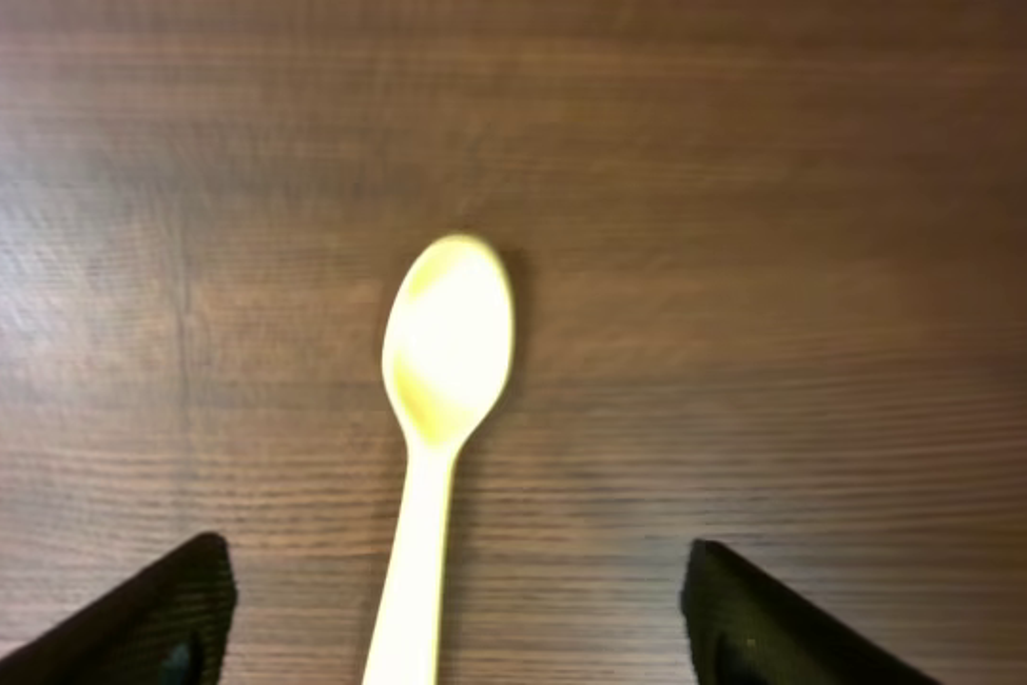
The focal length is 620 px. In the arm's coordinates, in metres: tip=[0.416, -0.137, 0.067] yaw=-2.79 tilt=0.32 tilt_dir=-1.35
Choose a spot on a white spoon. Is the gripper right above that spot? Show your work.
White spoon: pixel (447, 349)
Spot straight below the gripper: (445, 441)
Offset right in the image ≈ 0.000 m
Offset up in the image ≈ 0.024 m
Image right, in the arm's axes = (cos(yaw), sin(yaw)) = (cos(-2.79), sin(-2.79)) = (-0.939, -0.344)
Image up, in the arm's axes = (-sin(yaw), cos(yaw)) = (0.344, -0.939)
Move = offset right × image right + offset up × image up = 0.000 × (-0.939, -0.344) + 0.024 × (0.344, -0.939) = (0.008, -0.023) m
Target = tip + move = (0.416, -0.137) + (0.008, -0.023) = (0.424, -0.160) m
Length of the move = √(0.008² + (-0.023)²) = 0.024 m
Lined up (within 0.02 m)? 0.024 ≥ 0.02, so no
